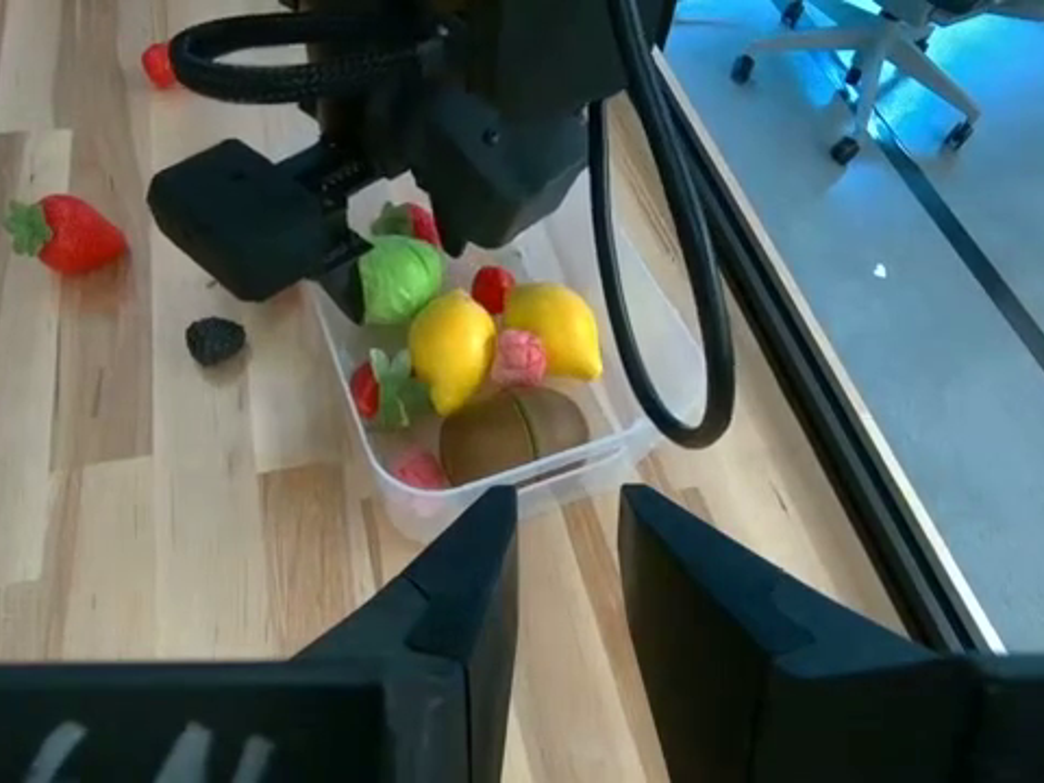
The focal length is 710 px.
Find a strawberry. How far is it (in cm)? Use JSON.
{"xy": [59, 229], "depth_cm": 33.9}
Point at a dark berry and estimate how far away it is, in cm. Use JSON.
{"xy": [216, 338], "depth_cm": 33.6}
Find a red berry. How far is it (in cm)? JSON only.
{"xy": [494, 281], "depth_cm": 35.8}
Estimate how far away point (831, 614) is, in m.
0.07
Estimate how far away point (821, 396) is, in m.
0.36
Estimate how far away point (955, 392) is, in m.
1.49
